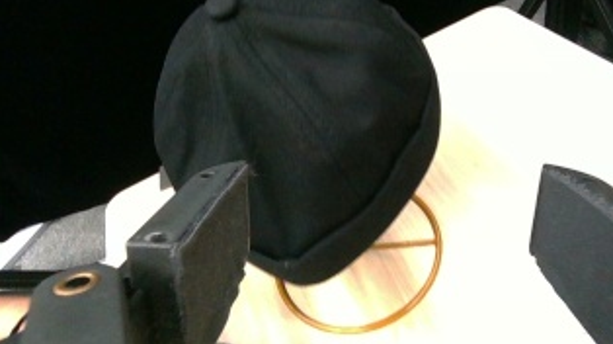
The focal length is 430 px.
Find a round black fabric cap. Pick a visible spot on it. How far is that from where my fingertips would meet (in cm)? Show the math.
Where the fingertips would meet: pixel (381, 188), depth ≈ 11.2 cm
Round black fabric cap: pixel (299, 86), depth ≈ 20.3 cm
Ahead = object depth − fingertip depth = 20.3 − 11.2 = 9.1 cm
Right of the fingertips ≈ -3.2 cm
Down from the fingertips ≈ -4.2 cm
Total distance = √(ahead² + right² + down²) = √(9.1² + (-3.2)² + (-4.2)²) = 10.5 cm
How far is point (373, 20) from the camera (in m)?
0.221
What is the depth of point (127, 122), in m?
1.148
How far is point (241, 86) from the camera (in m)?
0.202
